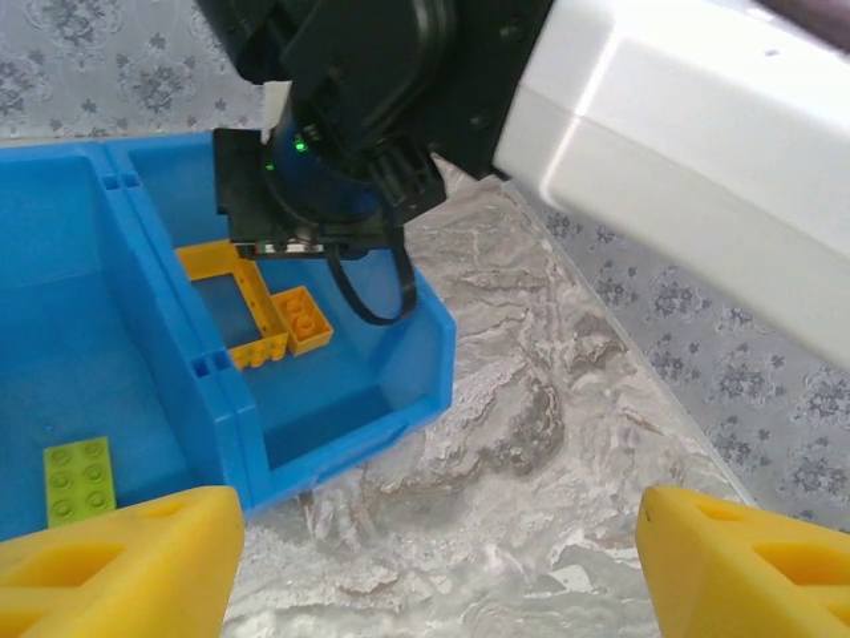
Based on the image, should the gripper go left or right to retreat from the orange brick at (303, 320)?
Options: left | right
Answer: right
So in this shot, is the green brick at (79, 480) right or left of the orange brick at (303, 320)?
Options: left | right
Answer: left
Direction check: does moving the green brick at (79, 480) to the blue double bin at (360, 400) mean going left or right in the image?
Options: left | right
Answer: right
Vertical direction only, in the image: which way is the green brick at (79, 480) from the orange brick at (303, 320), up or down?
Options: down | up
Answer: down
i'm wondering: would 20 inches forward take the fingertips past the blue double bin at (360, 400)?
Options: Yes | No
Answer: Yes
